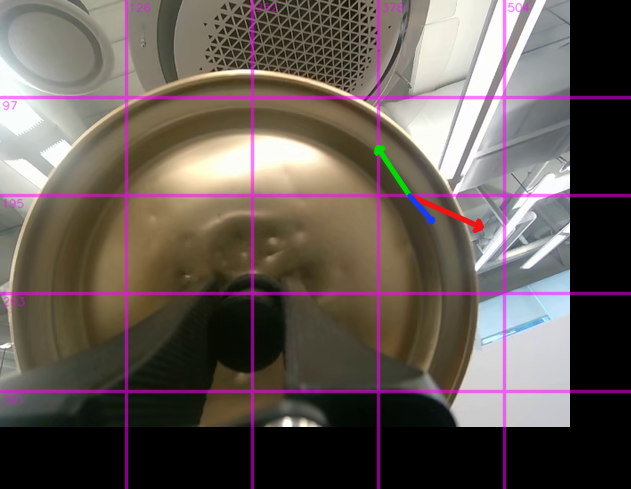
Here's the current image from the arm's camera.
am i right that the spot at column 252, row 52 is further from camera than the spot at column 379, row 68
No.
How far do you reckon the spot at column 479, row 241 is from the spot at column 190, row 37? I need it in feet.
Around 16.5ft, point to point.
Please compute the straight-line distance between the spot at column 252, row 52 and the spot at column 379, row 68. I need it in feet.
I get 1.6ft.
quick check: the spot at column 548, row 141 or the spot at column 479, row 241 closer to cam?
The closer one is the spot at column 548, row 141.
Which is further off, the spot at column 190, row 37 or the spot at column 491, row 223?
The spot at column 491, row 223, it's more distant.
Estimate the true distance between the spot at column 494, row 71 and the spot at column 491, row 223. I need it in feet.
Straight line: 13.8ft.
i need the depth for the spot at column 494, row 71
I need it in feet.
I'd say 4.5ft.
